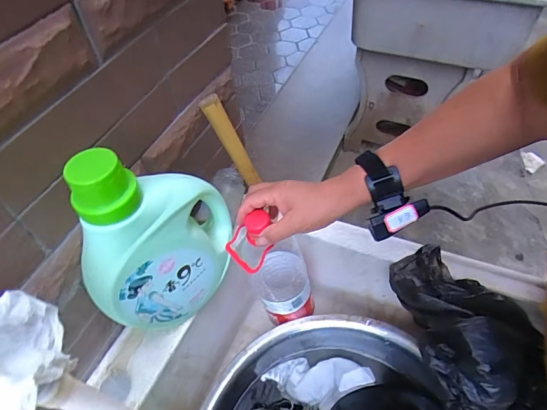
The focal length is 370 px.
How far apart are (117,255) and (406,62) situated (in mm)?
1338

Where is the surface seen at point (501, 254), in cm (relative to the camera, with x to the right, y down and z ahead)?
(86.3, 18.8, 141.8)

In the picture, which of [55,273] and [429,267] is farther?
[429,267]

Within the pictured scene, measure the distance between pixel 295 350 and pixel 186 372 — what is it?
18.1 centimetres

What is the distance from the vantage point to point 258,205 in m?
0.45

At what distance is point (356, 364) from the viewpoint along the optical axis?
627 mm

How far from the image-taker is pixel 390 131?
178.3 cm

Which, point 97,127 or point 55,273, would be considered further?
point 97,127

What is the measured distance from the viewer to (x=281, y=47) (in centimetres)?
240.8

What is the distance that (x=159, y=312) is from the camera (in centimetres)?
46.6

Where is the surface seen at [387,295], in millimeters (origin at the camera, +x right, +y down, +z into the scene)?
(192, 152, 631)

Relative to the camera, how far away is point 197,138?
1.924ft

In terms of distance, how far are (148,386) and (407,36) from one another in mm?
1236

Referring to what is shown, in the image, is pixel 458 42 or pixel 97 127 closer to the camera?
pixel 97 127

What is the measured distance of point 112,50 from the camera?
374 mm

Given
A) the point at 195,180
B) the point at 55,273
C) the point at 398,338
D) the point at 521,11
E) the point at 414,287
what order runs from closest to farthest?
the point at 55,273
the point at 195,180
the point at 414,287
the point at 398,338
the point at 521,11

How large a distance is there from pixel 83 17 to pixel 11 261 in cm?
23.6

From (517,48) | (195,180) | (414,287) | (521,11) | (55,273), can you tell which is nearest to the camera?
(55,273)

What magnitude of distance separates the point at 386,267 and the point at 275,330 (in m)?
0.20

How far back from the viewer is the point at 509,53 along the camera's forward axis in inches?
46.31

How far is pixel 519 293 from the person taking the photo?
51.6 centimetres

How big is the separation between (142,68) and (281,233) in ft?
0.83

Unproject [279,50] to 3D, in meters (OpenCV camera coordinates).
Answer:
(0.041, -0.992, 2.376)
